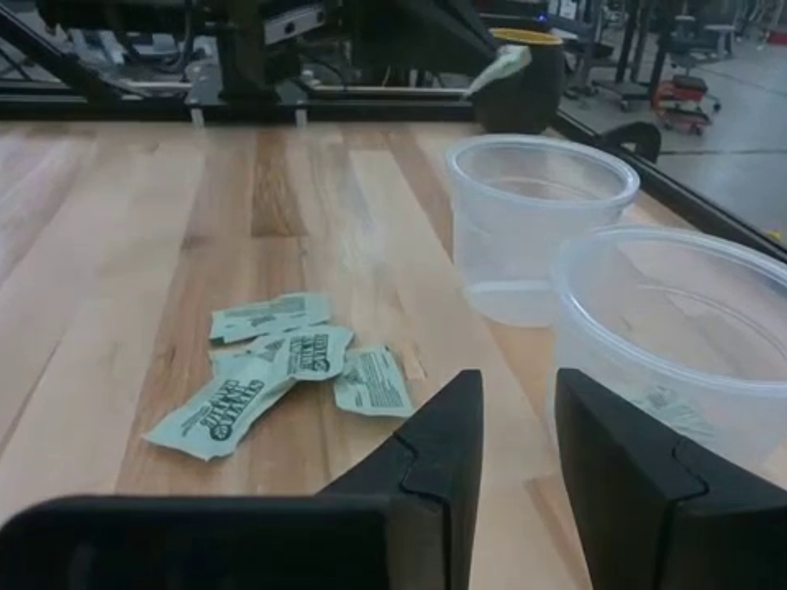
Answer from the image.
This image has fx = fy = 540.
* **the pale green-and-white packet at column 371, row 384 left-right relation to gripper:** left
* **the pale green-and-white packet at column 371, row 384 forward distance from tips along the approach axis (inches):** 5.4
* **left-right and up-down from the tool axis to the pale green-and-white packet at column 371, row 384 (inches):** 2.3 left, 3.0 down
